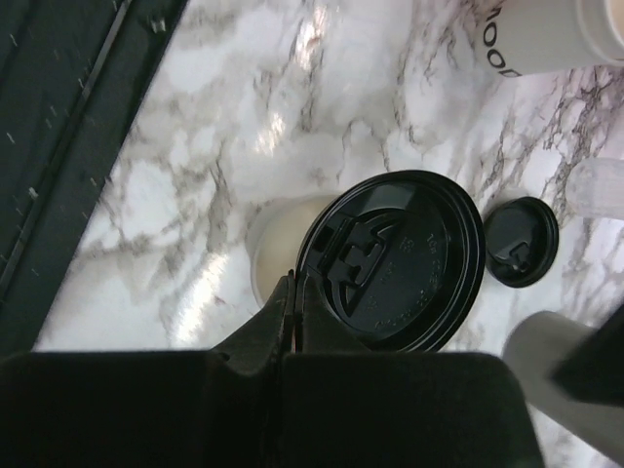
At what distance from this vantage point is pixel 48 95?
0.827ft

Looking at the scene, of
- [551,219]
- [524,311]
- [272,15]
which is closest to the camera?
[272,15]

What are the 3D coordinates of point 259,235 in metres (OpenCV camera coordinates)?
(-0.045, 0.000, 0.313)

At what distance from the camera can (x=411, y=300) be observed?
0.176 metres

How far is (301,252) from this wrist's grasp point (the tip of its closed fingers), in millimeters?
14

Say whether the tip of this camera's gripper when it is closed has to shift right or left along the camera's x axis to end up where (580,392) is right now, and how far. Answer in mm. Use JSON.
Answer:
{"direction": "right", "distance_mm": 109}

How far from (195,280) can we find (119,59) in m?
0.167

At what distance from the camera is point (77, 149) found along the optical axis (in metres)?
0.266

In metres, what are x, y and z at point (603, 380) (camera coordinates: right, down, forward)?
(0.108, 0.054, 0.141)

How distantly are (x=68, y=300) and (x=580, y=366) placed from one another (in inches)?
12.22

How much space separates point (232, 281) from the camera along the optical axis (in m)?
0.312

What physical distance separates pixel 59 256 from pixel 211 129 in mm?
142

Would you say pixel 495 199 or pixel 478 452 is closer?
pixel 478 452

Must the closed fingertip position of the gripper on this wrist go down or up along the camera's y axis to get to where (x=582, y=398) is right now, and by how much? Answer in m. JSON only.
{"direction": "down", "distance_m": 0.043}

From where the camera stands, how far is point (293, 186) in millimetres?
315

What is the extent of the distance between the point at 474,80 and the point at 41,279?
1.294 feet

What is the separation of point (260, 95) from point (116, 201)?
0.437 feet

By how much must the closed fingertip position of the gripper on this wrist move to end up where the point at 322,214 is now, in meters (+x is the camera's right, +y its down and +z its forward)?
(0.009, -0.028, 0.006)

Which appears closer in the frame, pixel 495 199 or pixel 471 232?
pixel 471 232

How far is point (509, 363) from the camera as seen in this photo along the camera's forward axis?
41.7 cm

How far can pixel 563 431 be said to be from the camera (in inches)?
19.05

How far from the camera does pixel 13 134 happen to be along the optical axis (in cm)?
25.0

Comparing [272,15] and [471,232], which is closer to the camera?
[471,232]

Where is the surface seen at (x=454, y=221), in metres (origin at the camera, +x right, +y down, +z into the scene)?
(0.061, -0.006, 0.166)

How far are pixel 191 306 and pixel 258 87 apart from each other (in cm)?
18.0

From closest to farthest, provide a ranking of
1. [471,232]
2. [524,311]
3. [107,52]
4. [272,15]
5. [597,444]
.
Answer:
[471,232]
[107,52]
[272,15]
[597,444]
[524,311]

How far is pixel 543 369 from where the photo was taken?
1.249 feet
